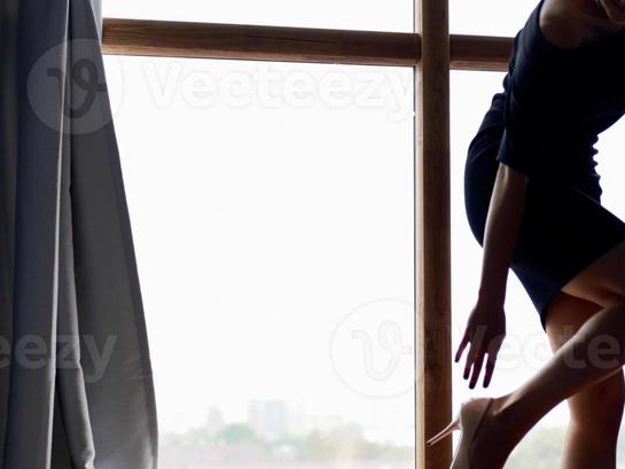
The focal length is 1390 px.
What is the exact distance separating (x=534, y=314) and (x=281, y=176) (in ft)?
2.12

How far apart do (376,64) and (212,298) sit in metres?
0.64

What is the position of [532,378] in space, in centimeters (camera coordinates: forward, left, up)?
(235, -37, -24)

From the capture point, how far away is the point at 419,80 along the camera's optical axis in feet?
10.3

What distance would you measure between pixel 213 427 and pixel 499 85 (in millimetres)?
1000

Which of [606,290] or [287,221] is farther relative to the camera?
[287,221]

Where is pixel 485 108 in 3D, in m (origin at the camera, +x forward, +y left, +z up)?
(3.20, -0.40, 0.29)

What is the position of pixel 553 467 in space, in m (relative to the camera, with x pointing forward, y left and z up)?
(3.09, -0.53, -0.51)

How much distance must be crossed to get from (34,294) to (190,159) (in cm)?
51

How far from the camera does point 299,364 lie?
10.0 feet

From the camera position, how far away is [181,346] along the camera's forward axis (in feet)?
9.89

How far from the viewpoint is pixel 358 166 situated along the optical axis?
3122mm

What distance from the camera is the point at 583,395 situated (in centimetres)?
243

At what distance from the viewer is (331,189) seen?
3.11 m

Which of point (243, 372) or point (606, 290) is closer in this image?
point (606, 290)

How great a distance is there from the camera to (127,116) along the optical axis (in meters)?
3.04

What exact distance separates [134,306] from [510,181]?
838 mm

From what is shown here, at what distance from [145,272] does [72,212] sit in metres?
0.26

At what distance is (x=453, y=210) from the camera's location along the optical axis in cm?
311

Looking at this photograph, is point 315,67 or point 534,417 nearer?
point 534,417

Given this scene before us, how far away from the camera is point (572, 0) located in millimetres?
2370
